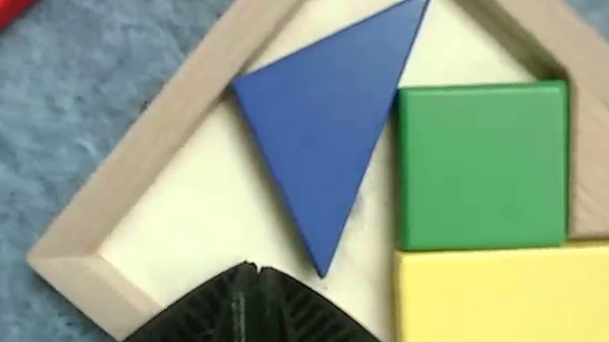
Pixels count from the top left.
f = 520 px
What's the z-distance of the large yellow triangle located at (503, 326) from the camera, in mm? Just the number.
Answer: 115
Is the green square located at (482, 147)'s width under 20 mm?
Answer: No
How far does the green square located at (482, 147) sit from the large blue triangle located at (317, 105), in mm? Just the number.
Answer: 36
